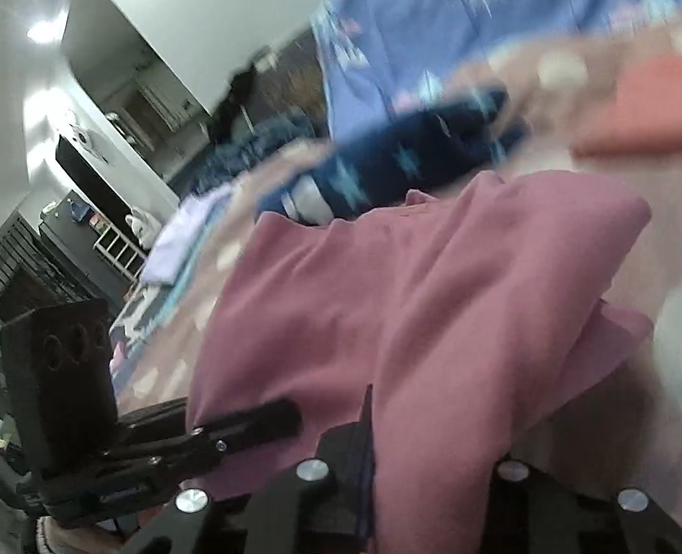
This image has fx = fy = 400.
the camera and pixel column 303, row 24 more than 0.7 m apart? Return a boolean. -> True
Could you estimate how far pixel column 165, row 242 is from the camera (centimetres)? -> 107.0 cm
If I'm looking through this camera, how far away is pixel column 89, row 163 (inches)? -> 120.0 in
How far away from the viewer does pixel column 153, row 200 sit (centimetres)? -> 303.6 cm
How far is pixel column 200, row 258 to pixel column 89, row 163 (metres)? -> 3.156 m
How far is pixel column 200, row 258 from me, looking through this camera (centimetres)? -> 88.4 cm
